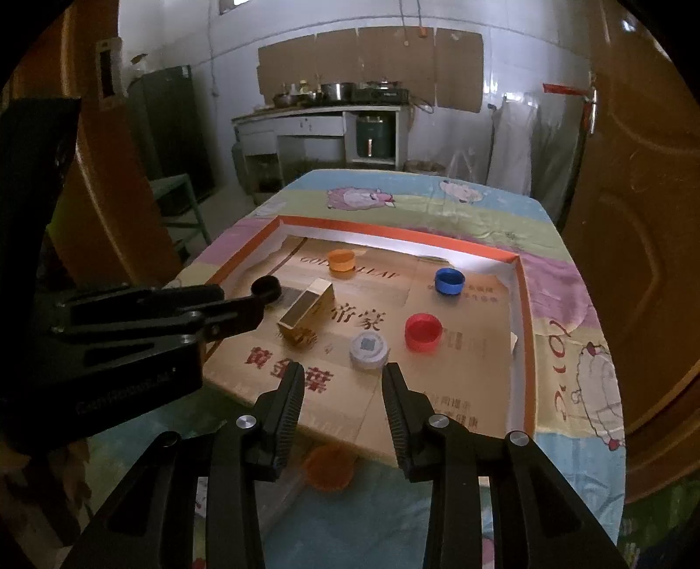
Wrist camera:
**Seen from the camera, which is farther off, point (343, 460) or point (570, 293)? Answer in a sentence.**
Point (570, 293), it's more distant.

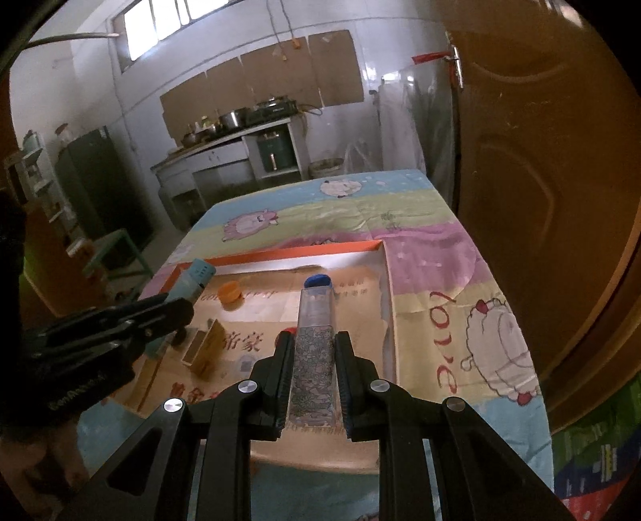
**Seen from the camera, which is farther off, point (266, 89) or point (237, 370)? Answer in a sentence.**
Point (266, 89), it's more distant.

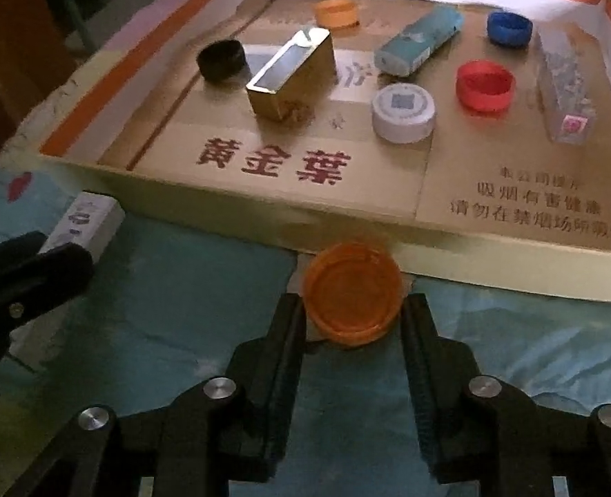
**Seen from the camera, which is farther off, point (262, 133) or point (331, 456)? Answer in a sentence.**
Point (262, 133), it's more distant.

